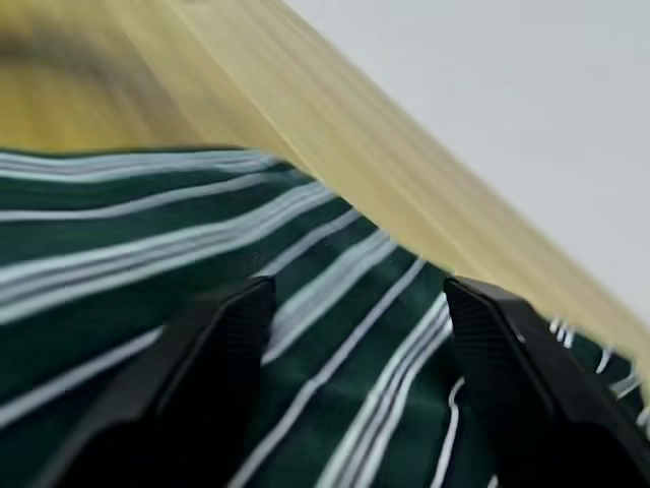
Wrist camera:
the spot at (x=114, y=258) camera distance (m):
0.096
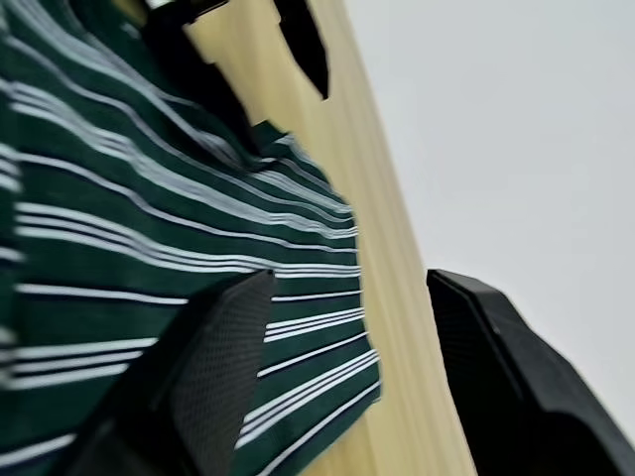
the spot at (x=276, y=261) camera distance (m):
0.247
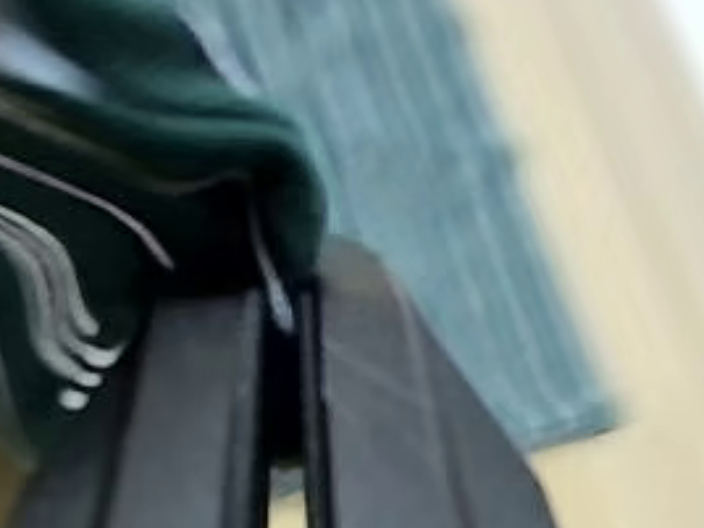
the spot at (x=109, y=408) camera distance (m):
0.064
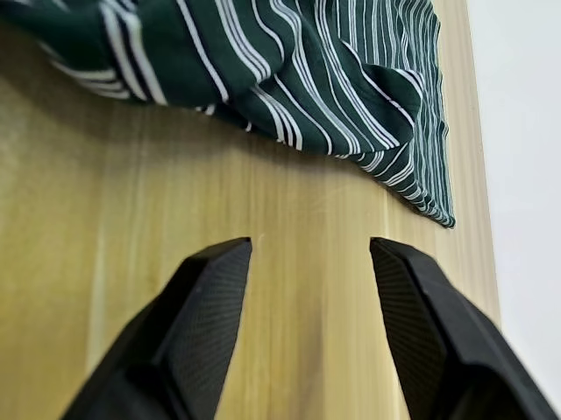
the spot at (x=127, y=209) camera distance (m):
0.092
